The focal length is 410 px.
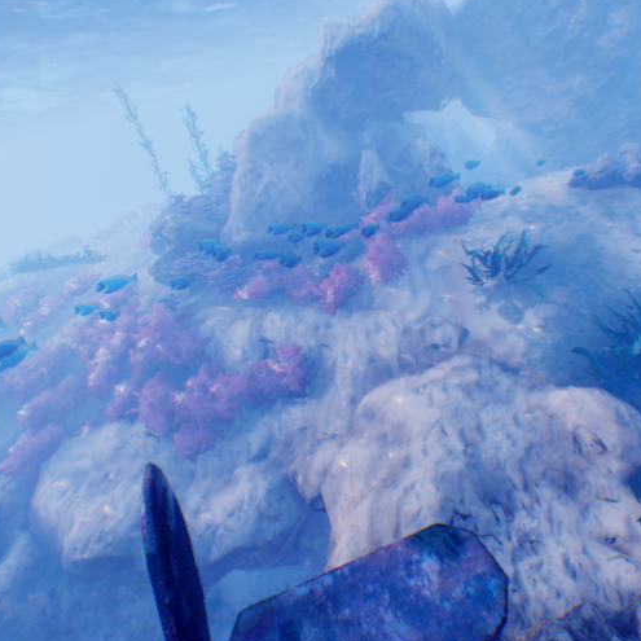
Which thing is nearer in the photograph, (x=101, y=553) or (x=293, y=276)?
(x=101, y=553)

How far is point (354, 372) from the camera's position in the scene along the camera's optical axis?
9964mm

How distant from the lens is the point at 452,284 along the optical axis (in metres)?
9.95

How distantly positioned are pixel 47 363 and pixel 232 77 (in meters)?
50.2

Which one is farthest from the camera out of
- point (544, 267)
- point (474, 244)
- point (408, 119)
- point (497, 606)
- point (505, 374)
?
point (408, 119)

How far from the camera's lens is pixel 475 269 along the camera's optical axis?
955cm

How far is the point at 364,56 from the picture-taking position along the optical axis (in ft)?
44.1

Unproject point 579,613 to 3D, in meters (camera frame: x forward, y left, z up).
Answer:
(4.07, -2.46, -2.74)

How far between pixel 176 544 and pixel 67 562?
23.7 feet

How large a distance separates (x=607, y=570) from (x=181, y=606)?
4.77 m

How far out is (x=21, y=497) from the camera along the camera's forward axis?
11.1 metres

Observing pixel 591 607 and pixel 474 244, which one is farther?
pixel 474 244

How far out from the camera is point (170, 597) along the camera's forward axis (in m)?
3.13

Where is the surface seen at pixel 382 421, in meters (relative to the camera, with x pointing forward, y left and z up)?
(7.93, -1.19, -1.85)

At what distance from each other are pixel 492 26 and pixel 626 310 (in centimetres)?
1312

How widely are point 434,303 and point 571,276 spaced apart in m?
2.99

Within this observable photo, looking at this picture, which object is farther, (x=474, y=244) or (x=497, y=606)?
(x=474, y=244)

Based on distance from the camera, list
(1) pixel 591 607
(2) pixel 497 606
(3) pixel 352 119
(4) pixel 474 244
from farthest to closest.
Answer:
1. (3) pixel 352 119
2. (4) pixel 474 244
3. (1) pixel 591 607
4. (2) pixel 497 606

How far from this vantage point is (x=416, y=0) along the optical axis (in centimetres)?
1289

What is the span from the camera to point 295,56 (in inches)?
1893

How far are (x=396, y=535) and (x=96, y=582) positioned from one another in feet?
26.0

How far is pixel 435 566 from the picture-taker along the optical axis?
3.94 meters

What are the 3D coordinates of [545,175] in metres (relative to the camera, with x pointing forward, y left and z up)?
(13.88, -7.97, 5.15)
